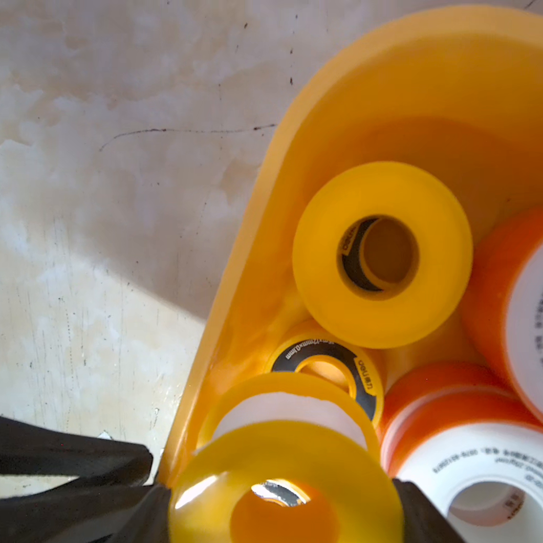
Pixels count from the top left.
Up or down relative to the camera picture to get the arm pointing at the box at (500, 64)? up
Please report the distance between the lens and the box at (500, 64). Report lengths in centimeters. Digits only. 9.9
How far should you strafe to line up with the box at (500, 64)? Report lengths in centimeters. 6.0 to the right
